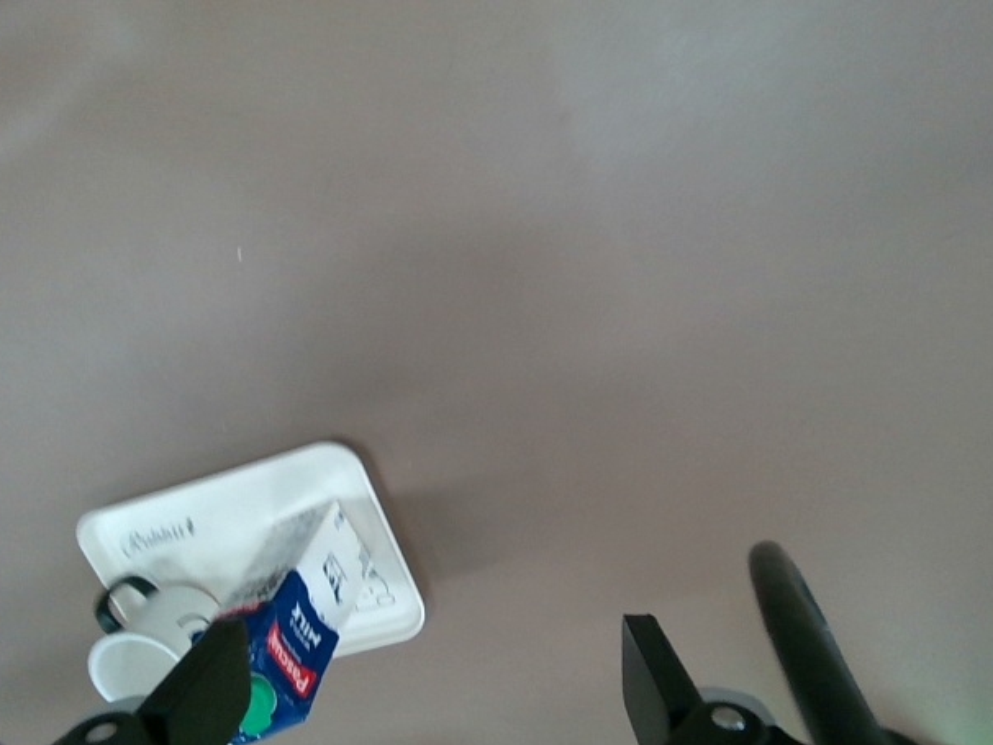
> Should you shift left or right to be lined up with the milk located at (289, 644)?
left
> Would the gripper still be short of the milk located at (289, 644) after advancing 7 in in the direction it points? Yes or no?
yes
